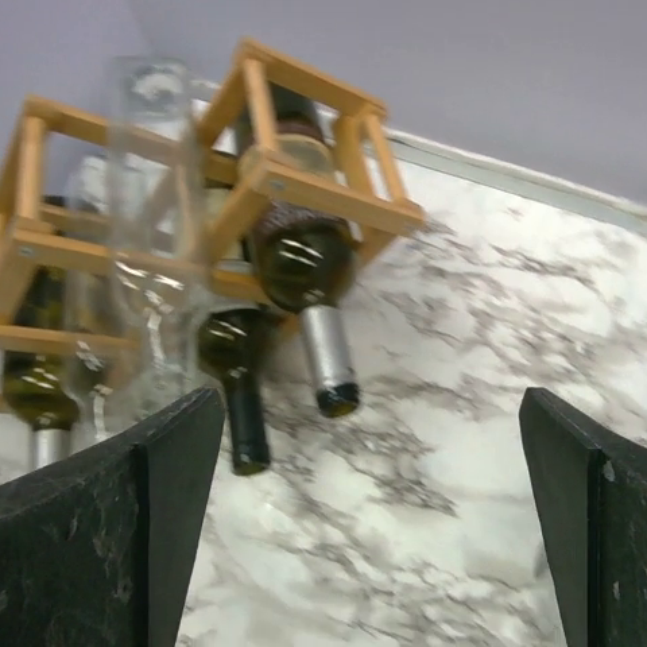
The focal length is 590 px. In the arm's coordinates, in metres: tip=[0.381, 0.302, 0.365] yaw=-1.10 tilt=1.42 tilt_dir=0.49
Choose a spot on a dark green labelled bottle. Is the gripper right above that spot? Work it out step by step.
Dark green labelled bottle: at (39, 403)
Spot straight below the gripper: (433, 587)
Error right in the image ~ -0.290 m
Error up in the image ~ 0.118 m
Image right, in the arm's axes = (cos(yaw), sin(yaw)) = (cos(-1.10), sin(-1.10)) = (0.454, -0.891)
Image up, in the arm's axes = (-sin(yaw), cos(yaw)) = (0.891, 0.454)
Move = error right * image right + error up * image up = -0.290 * (0.454, -0.891) + 0.118 * (0.891, 0.454) = (-0.027, 0.312) m
New position = tip + move = (0.381, 0.302) + (-0.027, 0.312) = (0.354, 0.614) m
Distance to move = sqrt((-0.027)**2 + 0.312**2) = 0.313 m
Lined up (within 0.02 m)? 0.313 >= 0.02, so no
